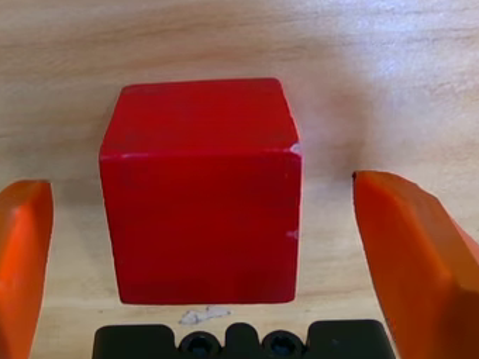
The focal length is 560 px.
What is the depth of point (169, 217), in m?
0.110
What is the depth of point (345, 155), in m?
0.151
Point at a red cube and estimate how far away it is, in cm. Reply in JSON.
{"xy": [200, 159], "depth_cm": 10.5}
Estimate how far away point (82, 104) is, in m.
0.148
